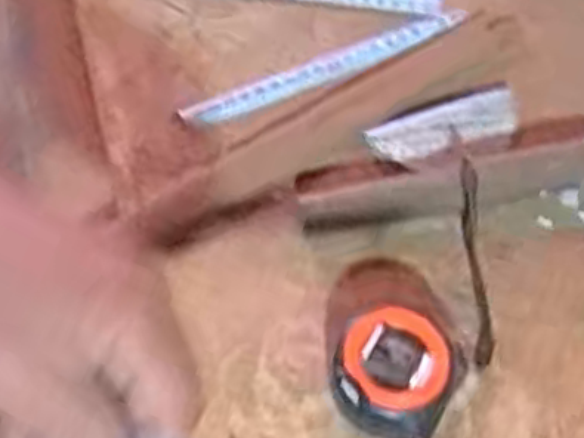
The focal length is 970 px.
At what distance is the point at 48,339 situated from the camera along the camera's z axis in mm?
321

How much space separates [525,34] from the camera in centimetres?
61.9

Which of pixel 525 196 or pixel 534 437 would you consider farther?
pixel 525 196

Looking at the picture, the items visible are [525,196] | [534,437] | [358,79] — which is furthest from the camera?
[358,79]

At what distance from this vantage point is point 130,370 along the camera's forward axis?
33.2 centimetres

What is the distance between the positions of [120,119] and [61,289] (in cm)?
26.7

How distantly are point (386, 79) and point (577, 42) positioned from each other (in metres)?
0.130

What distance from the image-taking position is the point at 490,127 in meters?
0.567

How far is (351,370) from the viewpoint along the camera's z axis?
0.457 meters

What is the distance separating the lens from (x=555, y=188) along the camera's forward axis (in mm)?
546

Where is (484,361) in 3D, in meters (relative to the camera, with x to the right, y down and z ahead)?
(0.099, 0.073, 0.497)

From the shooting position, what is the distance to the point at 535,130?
561mm

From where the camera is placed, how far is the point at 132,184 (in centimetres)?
53.9

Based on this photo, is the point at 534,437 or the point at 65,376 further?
the point at 534,437

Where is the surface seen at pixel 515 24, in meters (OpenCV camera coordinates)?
(0.145, -0.126, 0.620)

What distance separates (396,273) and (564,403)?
109 mm

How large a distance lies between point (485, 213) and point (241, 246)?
0.135m

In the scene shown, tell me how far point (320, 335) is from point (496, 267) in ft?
0.348

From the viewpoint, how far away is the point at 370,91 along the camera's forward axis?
0.587m

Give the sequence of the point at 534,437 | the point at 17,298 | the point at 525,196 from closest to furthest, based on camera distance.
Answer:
the point at 17,298, the point at 534,437, the point at 525,196

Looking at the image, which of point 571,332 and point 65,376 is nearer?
point 65,376

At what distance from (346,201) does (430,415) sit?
132 mm

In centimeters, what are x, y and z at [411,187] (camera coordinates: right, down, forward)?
(6.6, -1.8, 53.4)
